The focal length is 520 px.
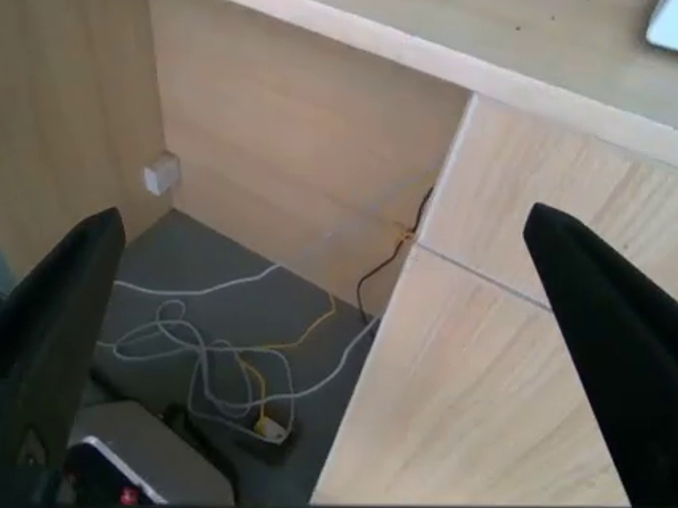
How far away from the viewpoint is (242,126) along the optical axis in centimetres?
110.0

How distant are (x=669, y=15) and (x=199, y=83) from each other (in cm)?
94.1

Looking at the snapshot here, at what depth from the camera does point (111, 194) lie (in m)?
1.203

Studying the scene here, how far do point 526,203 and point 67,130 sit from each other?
3.145ft

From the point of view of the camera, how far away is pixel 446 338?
48.1cm

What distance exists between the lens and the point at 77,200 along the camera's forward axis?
3.656 ft

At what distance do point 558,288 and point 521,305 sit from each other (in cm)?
29.9

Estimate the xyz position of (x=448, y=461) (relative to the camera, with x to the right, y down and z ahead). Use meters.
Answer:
(0.130, 0.251, 0.650)

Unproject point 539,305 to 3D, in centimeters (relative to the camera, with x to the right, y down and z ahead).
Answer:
(14.4, 3.8, 39.6)

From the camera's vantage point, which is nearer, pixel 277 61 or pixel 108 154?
pixel 277 61

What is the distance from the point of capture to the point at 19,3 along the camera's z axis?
2.564ft

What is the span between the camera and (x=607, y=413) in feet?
0.328

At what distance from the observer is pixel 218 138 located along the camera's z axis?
1163 millimetres

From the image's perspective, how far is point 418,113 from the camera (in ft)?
2.863

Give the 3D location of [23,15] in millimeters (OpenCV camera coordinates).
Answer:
(-516, -391, 796)

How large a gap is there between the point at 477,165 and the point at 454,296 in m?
0.134

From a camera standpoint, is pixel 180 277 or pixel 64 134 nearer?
pixel 64 134

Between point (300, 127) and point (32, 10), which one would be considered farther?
point (300, 127)

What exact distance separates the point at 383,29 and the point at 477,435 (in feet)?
1.462

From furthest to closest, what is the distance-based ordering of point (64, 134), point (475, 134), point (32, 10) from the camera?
1. point (64, 134)
2. point (32, 10)
3. point (475, 134)

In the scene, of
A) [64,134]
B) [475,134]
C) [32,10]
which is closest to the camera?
[475,134]

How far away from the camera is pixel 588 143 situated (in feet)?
0.954

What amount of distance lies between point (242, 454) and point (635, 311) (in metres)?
1.085
